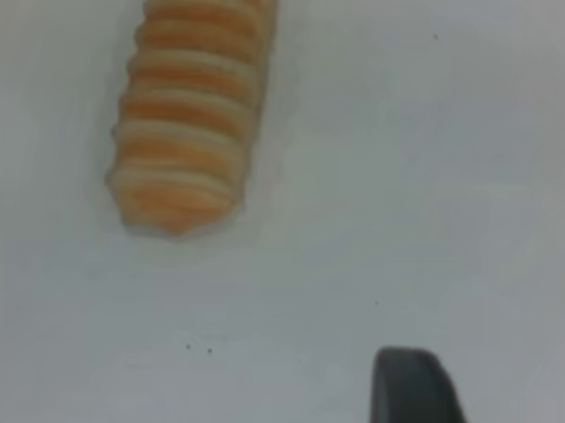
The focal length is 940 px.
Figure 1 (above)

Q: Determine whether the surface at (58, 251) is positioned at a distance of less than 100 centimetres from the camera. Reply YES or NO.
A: YES
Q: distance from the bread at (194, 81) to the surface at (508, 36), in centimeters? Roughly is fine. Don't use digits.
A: sixteen centimetres
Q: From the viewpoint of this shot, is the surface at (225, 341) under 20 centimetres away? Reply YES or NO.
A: NO
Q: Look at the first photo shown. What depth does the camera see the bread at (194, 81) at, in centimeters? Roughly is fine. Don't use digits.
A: forty-one centimetres
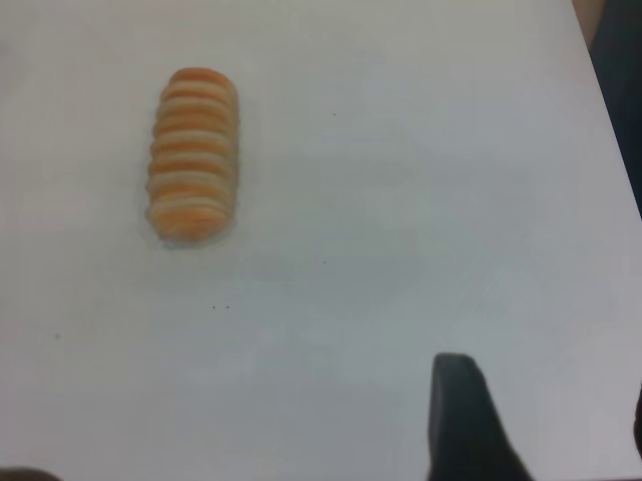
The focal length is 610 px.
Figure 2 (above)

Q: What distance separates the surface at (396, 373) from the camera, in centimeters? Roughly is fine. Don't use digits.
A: forty-two centimetres
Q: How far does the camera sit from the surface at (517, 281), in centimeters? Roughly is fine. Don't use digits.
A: forty-six centimetres
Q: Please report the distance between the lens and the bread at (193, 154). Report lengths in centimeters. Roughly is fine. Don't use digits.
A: forty-four centimetres
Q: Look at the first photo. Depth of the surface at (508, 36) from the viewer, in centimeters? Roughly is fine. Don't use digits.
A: forty-seven centimetres
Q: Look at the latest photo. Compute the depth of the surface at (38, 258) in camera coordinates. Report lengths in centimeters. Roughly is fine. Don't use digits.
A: forty-five centimetres
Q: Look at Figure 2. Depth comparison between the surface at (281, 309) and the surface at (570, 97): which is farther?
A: the surface at (570, 97)
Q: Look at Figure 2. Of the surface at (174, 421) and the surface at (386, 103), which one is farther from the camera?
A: the surface at (386, 103)
